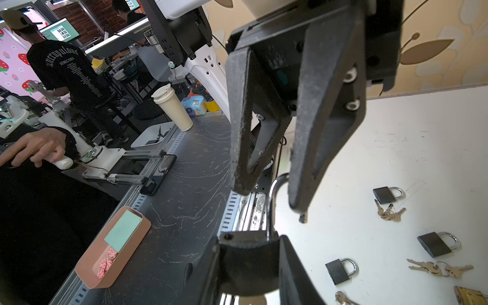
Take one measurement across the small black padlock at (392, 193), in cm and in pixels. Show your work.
Actual size ≈ 6.0 cm
Edges: (376, 197), (403, 191)
Size in the image = √((403 − 376)² + (197 − 191)²) = 28 px
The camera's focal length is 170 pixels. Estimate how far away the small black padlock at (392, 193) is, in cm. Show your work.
Depth = focal length × actual size / size in the image = 170 × 6.0 / 28 = 36.4 cm
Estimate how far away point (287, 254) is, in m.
0.076
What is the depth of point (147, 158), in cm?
76.8
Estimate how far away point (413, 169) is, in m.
0.388
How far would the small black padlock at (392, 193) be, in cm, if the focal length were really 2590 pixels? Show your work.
Depth = focal length × actual size / size in the image = 2590 × 6.0 / 28 = 555.0 cm
